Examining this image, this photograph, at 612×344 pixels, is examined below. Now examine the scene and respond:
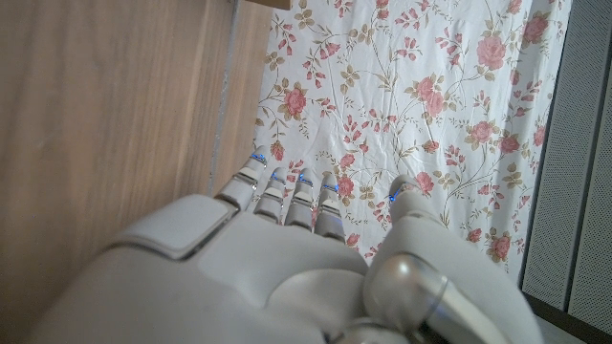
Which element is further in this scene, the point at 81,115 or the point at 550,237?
the point at 550,237

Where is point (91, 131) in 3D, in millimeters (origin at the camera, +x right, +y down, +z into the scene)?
(-98, -20, 96)

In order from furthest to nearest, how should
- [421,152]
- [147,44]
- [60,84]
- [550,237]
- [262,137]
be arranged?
[550,237] > [421,152] > [262,137] > [147,44] > [60,84]

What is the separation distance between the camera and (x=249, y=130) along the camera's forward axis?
1.513 ft

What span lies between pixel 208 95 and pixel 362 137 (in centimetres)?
43.9

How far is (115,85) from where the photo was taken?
0.344ft

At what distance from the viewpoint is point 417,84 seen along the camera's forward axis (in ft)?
1.918

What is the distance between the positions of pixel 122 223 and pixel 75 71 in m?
0.077

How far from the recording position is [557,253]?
3.647ft

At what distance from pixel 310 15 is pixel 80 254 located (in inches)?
24.21

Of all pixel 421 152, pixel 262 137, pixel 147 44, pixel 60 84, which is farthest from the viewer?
pixel 421 152

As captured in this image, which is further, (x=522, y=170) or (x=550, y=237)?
(x=550, y=237)

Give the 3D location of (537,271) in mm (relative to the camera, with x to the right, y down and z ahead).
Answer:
(1253, 469, 1168)

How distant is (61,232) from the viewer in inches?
3.54

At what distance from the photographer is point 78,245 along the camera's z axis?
0.099 m

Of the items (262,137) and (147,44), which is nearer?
(147,44)

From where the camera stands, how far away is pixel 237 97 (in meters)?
0.328

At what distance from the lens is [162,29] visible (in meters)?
0.132

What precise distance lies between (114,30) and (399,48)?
0.633m

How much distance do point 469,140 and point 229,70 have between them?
656mm

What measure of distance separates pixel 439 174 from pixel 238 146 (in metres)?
0.554

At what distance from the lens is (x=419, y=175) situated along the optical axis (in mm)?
607

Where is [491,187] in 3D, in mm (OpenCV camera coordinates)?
(541, 23, 631)
